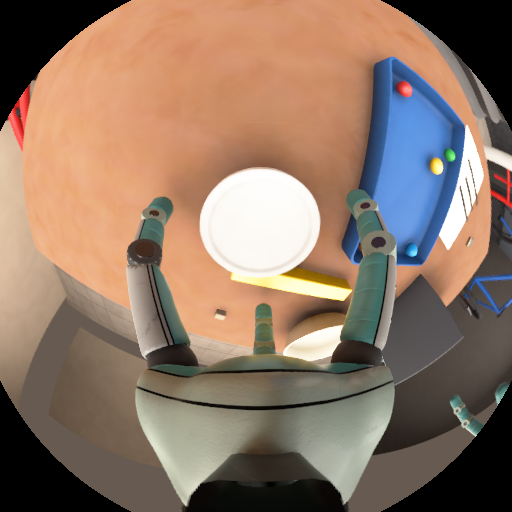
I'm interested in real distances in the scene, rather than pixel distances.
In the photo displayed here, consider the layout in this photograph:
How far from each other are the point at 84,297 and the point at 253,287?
2753 millimetres

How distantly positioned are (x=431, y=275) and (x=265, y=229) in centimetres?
35.9

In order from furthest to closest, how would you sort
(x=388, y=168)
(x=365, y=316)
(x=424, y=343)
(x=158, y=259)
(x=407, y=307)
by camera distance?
(x=407, y=307) → (x=424, y=343) → (x=388, y=168) → (x=158, y=259) → (x=365, y=316)

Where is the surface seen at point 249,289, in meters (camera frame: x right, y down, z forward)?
(-0.008, 0.039, 0.197)

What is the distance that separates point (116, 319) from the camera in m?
1.708

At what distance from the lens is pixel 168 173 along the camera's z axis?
4.63 inches

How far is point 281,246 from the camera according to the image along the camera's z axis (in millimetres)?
104

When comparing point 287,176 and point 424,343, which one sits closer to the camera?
point 287,176

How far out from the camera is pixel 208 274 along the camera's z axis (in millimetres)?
182

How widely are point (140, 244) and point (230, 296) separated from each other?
14.9 cm

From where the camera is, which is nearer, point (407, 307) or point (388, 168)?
point (388, 168)

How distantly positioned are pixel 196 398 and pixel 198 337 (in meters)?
2.139

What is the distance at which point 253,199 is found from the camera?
0.086 meters

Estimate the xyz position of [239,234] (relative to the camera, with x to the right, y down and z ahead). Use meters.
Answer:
(-0.010, -0.012, 0.098)

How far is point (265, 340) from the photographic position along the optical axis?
0.134 meters

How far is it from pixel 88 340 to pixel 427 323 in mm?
4758

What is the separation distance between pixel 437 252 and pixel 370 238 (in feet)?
0.911

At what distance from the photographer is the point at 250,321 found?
0.238 m

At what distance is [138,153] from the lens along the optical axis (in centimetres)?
10.3

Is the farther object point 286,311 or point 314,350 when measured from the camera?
point 314,350

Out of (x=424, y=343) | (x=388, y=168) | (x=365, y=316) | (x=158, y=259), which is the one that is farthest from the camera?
(x=424, y=343)

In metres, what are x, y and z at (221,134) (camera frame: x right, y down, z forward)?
(-0.026, -0.090, 0.103)

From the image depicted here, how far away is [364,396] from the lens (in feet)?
0.084
